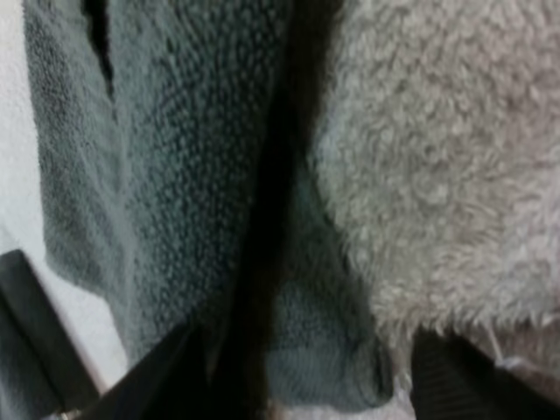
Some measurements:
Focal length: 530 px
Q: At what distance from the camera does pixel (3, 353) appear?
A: 422 mm
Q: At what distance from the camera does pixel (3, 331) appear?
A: 428 mm
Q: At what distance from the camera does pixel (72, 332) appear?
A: 420 mm
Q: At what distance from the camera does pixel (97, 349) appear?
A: 376 mm
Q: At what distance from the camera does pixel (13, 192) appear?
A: 363 mm
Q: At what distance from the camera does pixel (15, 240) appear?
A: 436 mm
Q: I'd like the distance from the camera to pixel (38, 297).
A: 440 mm
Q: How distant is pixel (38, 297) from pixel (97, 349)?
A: 99 mm
